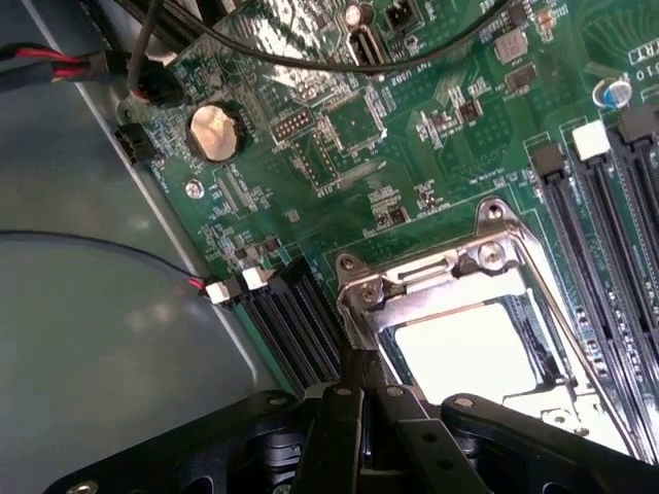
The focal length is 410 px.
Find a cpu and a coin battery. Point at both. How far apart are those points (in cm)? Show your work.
Cpu: at (464, 347), depth ≈ 14.8 cm
Coin battery: at (216, 132), depth ≈ 15.0 cm
Gap across the image ≈ 12.1 cm
Depth gap = 15.0 − 14.8 = 0.2 cm
Straight-line distance = √(gap across the image² + depth gap²) = √(12.1² + 0.2²) = 12.1 cm
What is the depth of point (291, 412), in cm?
10.2
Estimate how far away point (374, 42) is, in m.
0.112
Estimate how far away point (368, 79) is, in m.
0.130
